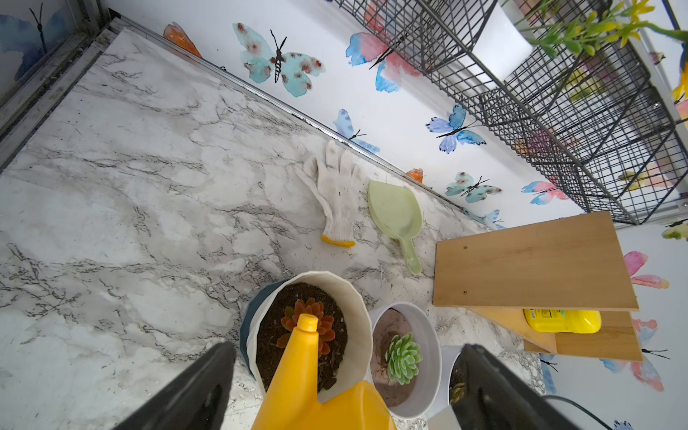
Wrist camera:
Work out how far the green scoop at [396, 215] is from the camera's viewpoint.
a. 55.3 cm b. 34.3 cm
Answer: a
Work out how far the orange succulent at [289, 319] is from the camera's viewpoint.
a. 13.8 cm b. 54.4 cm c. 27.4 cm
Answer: c
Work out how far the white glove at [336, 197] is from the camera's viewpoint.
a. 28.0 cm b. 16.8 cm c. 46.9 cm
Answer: c
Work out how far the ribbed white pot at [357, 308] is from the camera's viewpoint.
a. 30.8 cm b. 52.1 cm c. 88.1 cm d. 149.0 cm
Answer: a
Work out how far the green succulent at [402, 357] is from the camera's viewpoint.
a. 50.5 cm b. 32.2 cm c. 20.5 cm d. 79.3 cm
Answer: b
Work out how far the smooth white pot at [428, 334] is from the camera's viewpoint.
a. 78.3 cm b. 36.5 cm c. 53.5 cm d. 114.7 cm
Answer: b
